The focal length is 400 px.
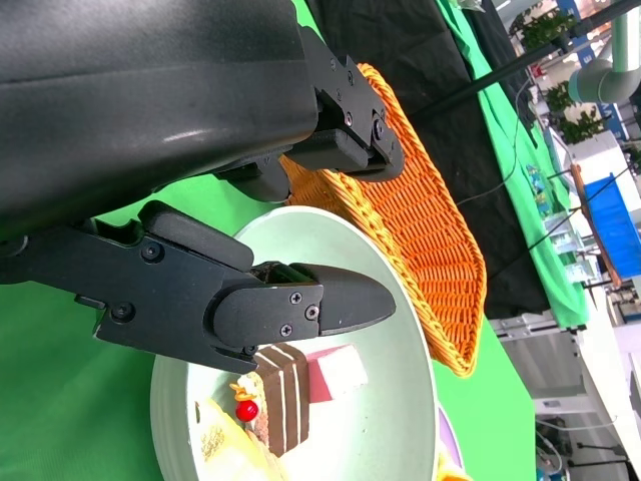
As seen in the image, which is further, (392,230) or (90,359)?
(392,230)

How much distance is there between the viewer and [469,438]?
1.573 feet

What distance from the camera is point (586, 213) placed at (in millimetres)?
968

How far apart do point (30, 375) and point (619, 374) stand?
5.613ft

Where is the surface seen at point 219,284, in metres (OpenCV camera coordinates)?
(-0.025, 0.010, 0.092)

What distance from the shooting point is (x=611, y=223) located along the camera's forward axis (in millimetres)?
970

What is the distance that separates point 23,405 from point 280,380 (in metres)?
0.127

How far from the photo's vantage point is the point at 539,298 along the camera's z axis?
37.93 inches

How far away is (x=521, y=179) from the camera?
889mm

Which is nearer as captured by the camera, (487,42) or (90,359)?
(90,359)

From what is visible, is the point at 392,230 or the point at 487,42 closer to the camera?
the point at 392,230

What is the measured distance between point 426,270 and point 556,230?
0.596 m

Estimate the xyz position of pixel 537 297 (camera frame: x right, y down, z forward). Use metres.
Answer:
(0.517, 0.136, 0.963)

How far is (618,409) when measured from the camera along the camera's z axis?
1126 mm

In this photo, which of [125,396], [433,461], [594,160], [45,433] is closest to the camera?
[45,433]

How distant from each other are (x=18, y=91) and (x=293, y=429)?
246mm

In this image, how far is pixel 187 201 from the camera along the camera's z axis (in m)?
0.285

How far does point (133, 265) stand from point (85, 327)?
0.164m

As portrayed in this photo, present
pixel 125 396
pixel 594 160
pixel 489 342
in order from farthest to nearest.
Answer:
pixel 594 160 > pixel 489 342 > pixel 125 396

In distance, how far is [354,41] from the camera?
2.717 feet

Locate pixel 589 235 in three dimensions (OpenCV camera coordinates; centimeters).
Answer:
(64.7, -1.4, 96.2)

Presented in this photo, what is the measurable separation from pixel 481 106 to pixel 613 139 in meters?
1.346

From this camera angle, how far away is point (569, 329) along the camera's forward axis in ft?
3.199
